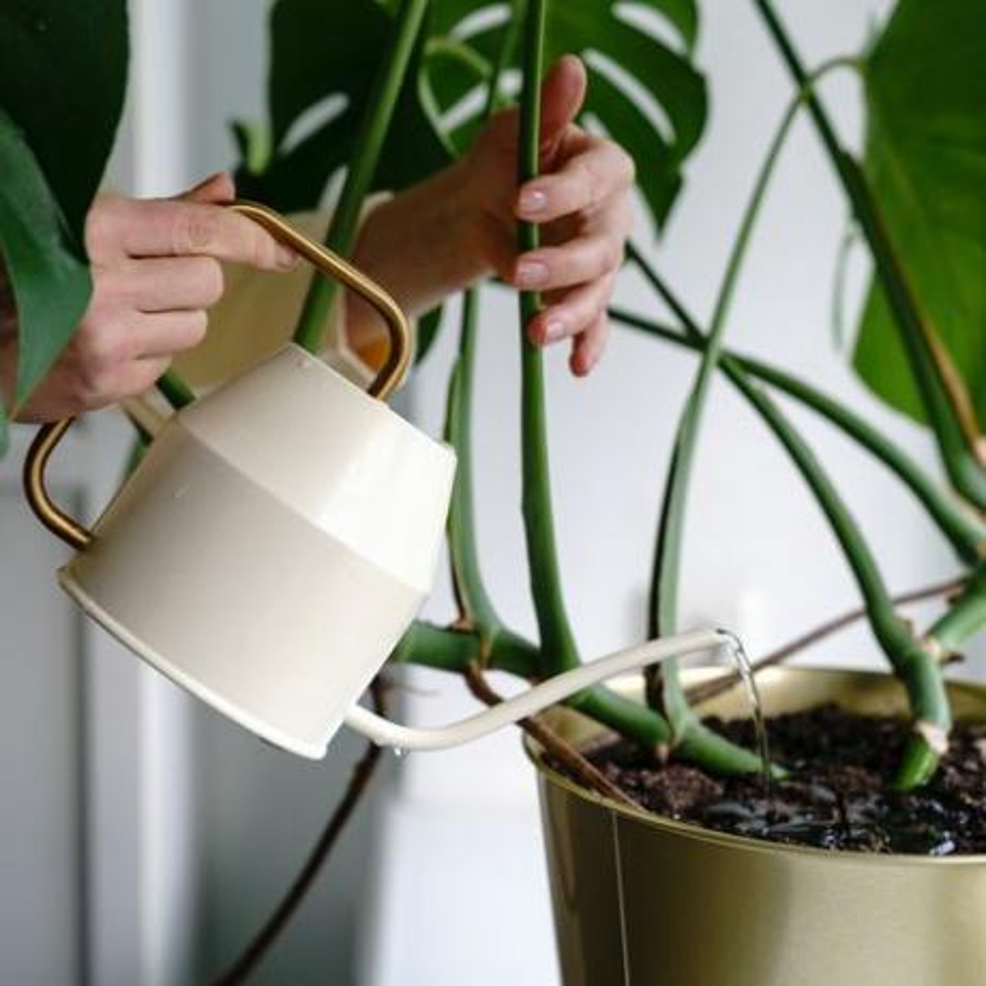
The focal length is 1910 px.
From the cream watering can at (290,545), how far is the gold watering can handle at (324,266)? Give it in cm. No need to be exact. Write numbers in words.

twelve centimetres

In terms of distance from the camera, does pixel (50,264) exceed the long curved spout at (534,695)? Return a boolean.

false

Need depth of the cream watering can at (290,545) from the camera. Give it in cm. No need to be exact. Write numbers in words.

sixty-nine centimetres

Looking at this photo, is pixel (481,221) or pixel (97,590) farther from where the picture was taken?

pixel (481,221)

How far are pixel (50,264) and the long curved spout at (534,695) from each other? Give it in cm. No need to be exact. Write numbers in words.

twenty-seven centimetres

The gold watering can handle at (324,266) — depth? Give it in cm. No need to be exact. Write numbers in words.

seventy-four centimetres

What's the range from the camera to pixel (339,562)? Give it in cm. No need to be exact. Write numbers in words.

seventy centimetres

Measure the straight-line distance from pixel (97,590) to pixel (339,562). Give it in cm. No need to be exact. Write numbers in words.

nine centimetres

